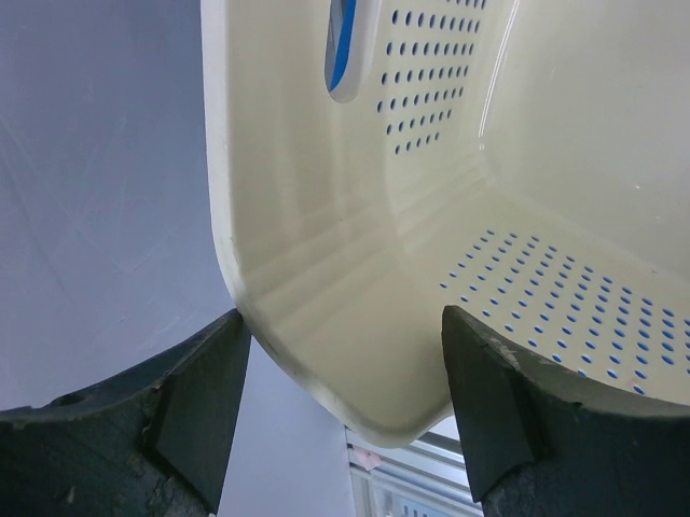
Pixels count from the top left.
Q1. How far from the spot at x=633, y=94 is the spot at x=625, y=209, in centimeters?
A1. about 5.8 cm

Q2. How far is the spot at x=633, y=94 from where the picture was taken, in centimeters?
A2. about 20.6 cm

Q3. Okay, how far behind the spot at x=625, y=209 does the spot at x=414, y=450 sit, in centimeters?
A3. about 19.6 cm

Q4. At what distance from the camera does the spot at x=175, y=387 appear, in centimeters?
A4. about 8.2 cm

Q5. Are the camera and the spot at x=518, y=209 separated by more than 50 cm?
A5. no

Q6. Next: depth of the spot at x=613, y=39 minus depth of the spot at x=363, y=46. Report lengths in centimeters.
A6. about 6.2 cm

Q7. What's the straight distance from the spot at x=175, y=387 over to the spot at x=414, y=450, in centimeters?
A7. about 38.6 cm

